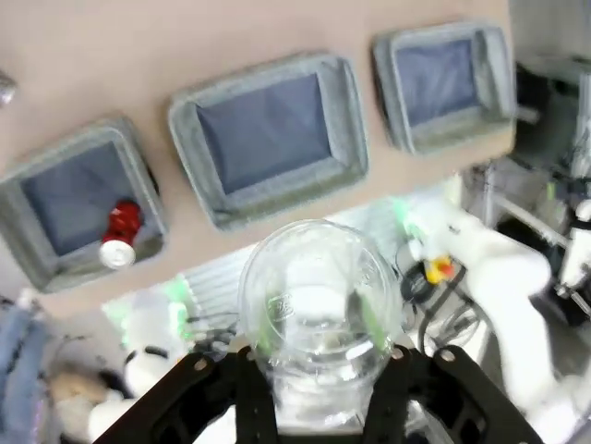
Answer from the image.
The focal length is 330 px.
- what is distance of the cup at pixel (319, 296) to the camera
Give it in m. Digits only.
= 0.102
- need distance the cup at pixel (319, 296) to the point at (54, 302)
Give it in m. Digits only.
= 0.707
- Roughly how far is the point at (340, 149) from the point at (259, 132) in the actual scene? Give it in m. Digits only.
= 0.150
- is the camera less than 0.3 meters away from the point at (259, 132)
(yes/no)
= No
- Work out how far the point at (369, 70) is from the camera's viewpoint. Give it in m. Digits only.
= 0.549
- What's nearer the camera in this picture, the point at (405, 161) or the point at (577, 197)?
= point at (577, 197)
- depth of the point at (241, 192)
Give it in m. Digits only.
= 0.582
